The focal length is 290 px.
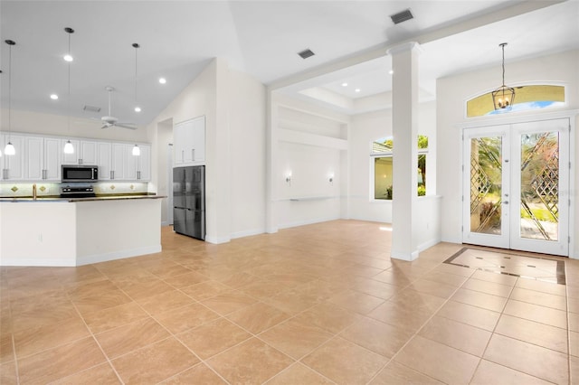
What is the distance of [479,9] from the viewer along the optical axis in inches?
160

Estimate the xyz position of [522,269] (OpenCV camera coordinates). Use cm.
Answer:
(350, 116, 441)

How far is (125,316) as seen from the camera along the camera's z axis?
2867mm

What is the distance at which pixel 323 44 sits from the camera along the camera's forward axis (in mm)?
5379

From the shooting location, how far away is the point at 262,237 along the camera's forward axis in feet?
22.7

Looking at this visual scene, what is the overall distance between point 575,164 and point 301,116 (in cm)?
619

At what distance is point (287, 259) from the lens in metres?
4.96

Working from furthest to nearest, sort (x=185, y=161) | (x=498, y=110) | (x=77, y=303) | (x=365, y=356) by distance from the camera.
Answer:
(x=185, y=161), (x=498, y=110), (x=77, y=303), (x=365, y=356)

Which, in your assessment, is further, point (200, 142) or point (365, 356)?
point (200, 142)

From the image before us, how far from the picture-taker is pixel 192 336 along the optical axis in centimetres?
250

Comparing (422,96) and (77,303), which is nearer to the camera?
(77,303)

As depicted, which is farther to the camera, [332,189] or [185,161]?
[332,189]

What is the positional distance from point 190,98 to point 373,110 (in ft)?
18.4

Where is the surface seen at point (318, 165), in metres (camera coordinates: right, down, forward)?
(0.95, -0.86, 9.50)

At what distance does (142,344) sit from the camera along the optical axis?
2371 mm

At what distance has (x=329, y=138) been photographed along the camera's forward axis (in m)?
9.47

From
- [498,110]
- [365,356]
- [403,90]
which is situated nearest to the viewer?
[365,356]

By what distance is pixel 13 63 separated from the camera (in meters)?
5.55

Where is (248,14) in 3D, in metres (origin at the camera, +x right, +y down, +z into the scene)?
(-0.70, -3.02, 5.00)

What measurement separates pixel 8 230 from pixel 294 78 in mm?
5949

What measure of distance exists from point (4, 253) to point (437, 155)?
322 inches

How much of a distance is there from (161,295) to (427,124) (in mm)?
7870

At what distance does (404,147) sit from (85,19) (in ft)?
18.2
